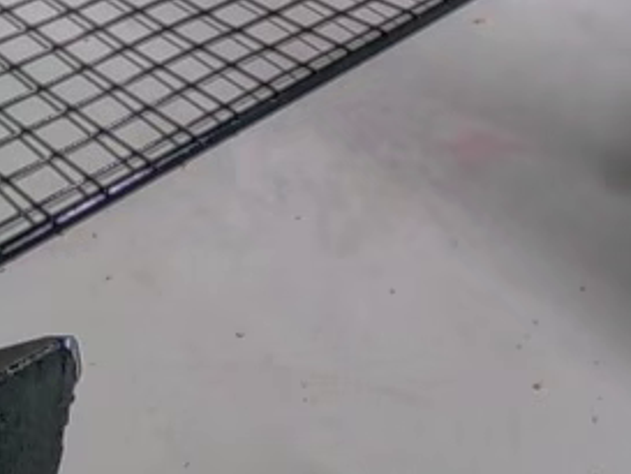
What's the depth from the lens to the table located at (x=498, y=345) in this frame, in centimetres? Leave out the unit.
16.2
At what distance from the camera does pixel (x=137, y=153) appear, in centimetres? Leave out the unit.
20.6
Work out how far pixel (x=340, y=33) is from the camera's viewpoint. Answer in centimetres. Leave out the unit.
24.3
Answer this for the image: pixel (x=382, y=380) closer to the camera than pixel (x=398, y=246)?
yep
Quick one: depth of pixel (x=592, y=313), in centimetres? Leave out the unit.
16.7
